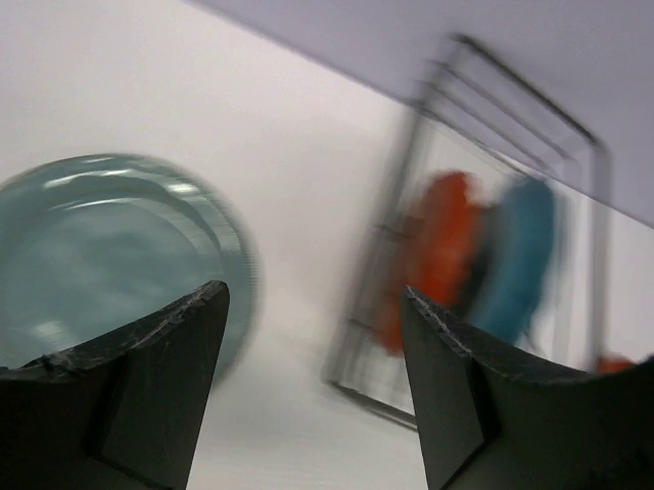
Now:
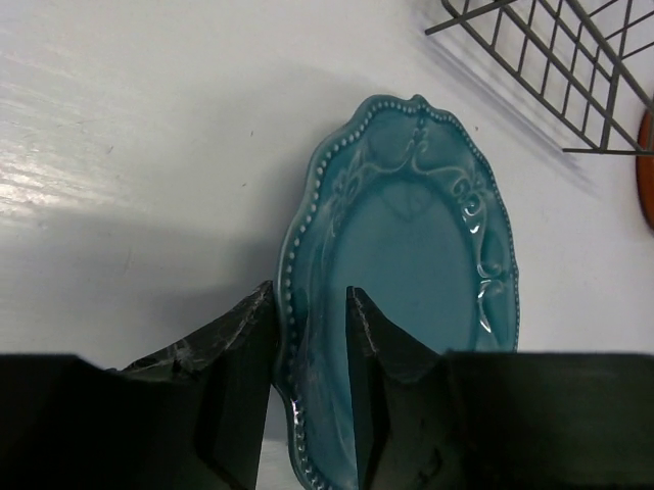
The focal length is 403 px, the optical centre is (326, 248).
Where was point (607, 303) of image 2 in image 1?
out of view
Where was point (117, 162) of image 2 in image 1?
out of view
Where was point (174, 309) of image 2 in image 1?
out of view
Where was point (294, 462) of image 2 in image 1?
out of view
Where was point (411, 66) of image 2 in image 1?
[336, 431]
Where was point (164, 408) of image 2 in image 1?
on the gripper
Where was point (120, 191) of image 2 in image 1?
out of view
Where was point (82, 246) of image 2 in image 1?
out of view
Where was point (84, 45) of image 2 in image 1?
out of view
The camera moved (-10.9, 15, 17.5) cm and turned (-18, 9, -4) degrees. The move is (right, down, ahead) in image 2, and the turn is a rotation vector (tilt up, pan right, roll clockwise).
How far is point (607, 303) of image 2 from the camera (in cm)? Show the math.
Match in image 1: out of view, so can't triangulate
Estimated depth ~ 38.8 cm
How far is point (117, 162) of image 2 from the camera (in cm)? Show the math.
Match in image 1: out of view, so can't triangulate
Estimated depth ~ 14.8 cm
